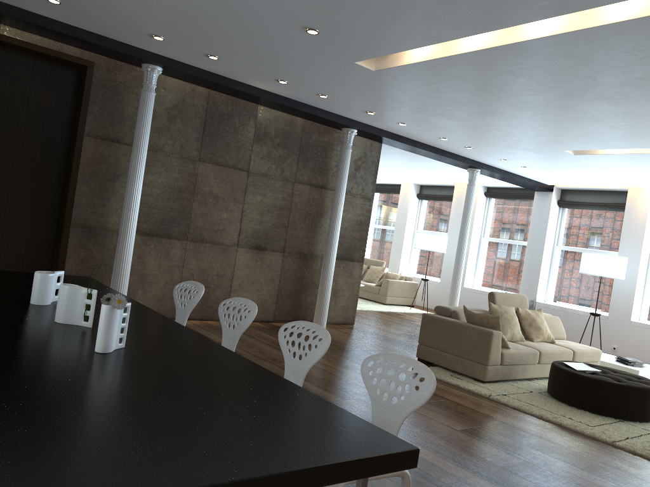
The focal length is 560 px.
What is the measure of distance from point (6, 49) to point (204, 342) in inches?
191

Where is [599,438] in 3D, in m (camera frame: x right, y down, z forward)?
(2.25, 1.60, 4.61)

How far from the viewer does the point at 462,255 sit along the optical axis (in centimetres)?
990

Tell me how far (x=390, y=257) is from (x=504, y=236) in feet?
10.4

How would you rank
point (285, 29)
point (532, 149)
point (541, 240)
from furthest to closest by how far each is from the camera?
point (541, 240)
point (532, 149)
point (285, 29)

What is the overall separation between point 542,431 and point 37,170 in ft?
18.5

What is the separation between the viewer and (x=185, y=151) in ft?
22.5

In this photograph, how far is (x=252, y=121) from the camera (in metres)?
7.40

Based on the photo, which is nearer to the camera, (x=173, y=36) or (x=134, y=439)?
(x=134, y=439)

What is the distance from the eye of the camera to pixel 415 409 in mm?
2318

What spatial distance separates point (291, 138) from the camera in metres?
7.80

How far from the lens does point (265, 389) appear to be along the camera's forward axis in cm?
201

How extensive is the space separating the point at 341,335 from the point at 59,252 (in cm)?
372

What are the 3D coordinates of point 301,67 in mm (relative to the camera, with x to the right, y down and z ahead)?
(-238, -1813, 5792)

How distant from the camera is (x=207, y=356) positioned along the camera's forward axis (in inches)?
93.2

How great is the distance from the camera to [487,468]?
3.60 meters

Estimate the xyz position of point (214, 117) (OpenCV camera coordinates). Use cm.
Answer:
(-138, -158, 707)

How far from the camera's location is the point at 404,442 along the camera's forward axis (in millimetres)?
1683

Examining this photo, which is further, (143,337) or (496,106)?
(496,106)

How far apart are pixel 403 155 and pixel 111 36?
5.77m

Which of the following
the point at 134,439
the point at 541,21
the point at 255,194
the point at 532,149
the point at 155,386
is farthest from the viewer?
the point at 532,149

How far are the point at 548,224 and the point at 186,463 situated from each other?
11089 millimetres

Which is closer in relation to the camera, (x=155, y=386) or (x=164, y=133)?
(x=155, y=386)
